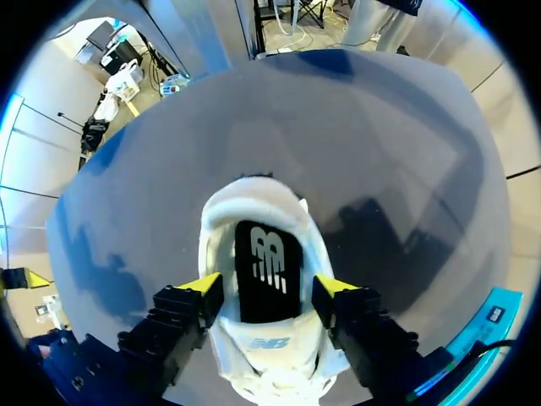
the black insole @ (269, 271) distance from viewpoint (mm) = 143
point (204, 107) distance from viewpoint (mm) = 215
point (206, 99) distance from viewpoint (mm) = 217
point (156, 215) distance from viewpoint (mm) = 206
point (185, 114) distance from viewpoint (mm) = 218
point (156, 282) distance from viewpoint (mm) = 197
